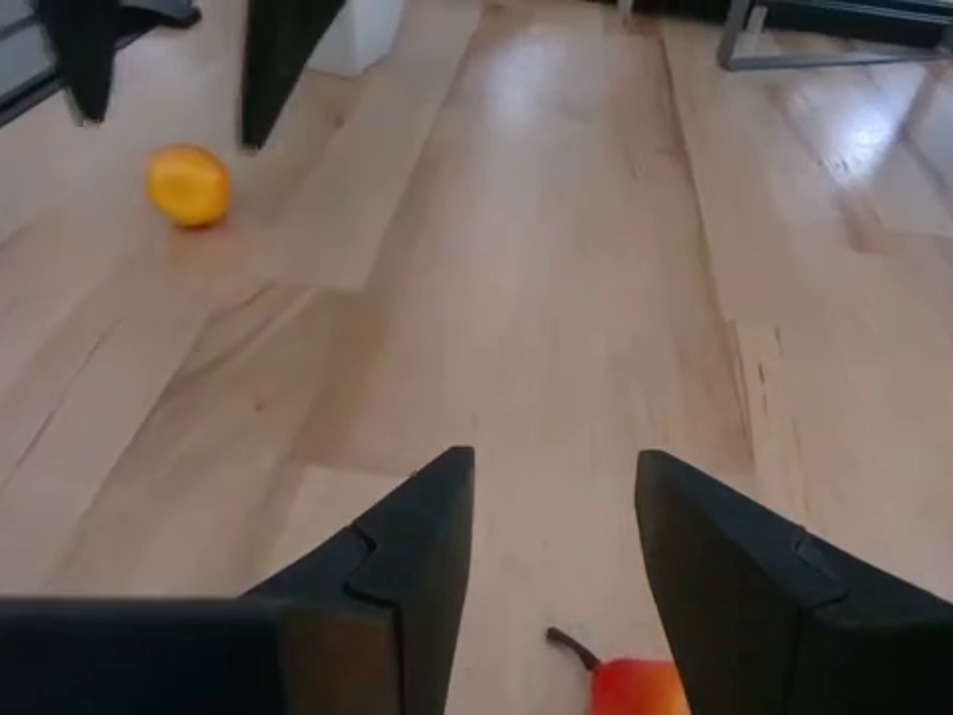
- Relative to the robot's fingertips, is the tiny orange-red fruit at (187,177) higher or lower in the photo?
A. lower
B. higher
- B
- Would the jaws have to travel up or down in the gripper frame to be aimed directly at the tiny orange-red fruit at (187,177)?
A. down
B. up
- B
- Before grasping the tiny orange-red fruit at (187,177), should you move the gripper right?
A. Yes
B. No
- B
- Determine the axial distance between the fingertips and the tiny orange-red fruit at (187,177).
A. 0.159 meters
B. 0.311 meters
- A
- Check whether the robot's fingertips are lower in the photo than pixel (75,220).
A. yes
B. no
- A
